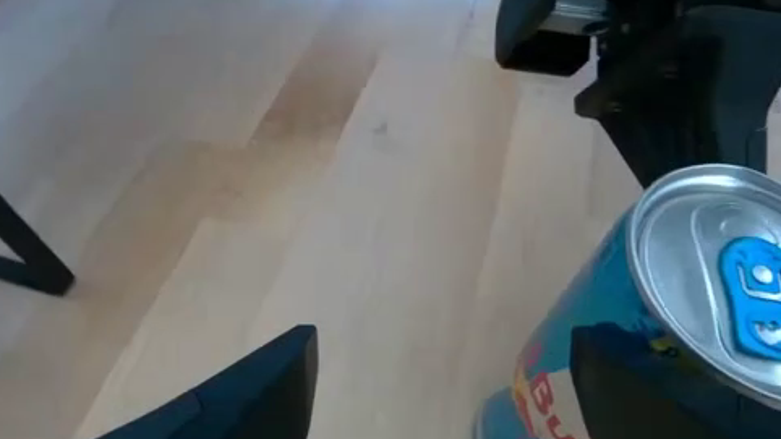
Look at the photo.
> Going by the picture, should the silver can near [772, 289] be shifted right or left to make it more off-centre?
right
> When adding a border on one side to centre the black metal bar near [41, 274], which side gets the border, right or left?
left
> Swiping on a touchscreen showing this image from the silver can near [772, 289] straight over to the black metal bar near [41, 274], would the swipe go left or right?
left
